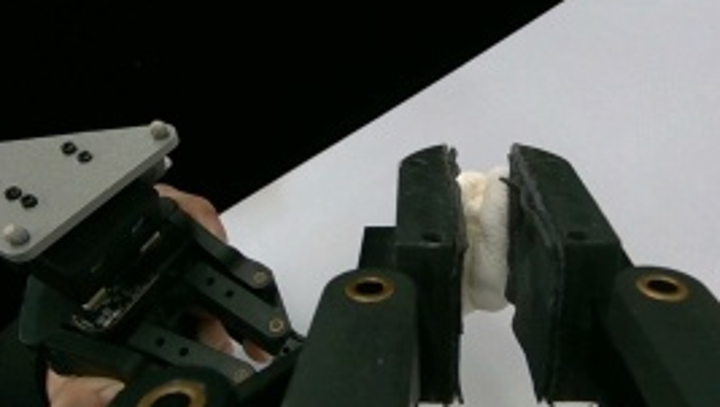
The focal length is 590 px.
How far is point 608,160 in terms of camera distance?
1.067 ft

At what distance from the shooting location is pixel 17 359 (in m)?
0.28

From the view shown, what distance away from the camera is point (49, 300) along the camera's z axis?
22.7cm

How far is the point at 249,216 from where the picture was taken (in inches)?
19.41

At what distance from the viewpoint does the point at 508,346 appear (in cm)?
27.6

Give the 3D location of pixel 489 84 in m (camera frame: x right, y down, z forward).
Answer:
(0.103, -0.094, 0.449)

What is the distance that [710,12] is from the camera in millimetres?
368

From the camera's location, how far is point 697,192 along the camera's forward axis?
10.88 inches

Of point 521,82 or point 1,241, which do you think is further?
point 521,82

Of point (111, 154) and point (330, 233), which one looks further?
point (330, 233)

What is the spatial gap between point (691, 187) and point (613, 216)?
41 mm

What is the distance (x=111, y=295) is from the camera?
0.23 meters

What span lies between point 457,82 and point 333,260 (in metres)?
0.19

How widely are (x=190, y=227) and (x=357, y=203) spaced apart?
19.9 centimetres

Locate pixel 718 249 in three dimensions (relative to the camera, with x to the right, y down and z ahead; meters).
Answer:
(0.162, 0.021, 0.249)

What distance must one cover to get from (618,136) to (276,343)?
0.23 meters

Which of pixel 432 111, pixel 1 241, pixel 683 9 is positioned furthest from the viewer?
pixel 432 111

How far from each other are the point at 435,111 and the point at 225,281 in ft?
0.90

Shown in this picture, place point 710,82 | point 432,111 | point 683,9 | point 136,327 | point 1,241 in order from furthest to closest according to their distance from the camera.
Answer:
point 432,111
point 683,9
point 710,82
point 136,327
point 1,241

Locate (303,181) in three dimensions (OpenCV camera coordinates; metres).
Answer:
(-0.045, -0.018, 0.490)

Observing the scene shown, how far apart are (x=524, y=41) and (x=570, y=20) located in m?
0.04

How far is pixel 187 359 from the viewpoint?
215 millimetres

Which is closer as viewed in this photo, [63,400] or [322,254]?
[63,400]
